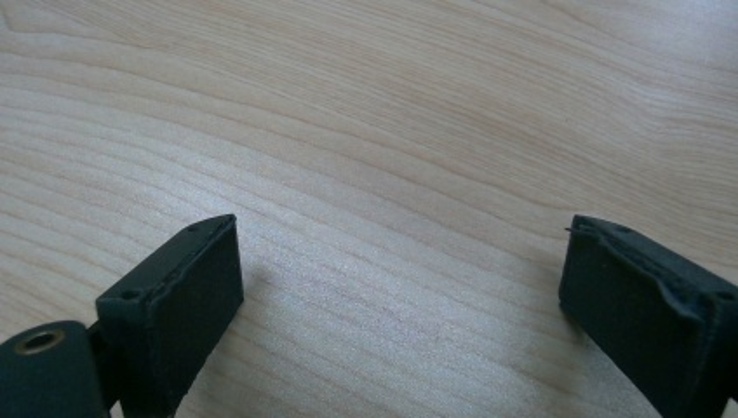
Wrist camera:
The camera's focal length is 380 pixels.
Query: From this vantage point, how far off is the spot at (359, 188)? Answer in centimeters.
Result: 11.5 centimeters
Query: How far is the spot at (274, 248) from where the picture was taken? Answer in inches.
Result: 4.2 inches
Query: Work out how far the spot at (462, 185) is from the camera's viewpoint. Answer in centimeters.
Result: 11.5 centimeters
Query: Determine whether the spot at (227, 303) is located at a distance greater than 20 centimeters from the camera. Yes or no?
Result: no
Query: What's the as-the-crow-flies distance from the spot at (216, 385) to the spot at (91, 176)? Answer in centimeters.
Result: 7.8 centimeters
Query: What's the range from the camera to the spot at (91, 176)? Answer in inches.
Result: 4.6 inches
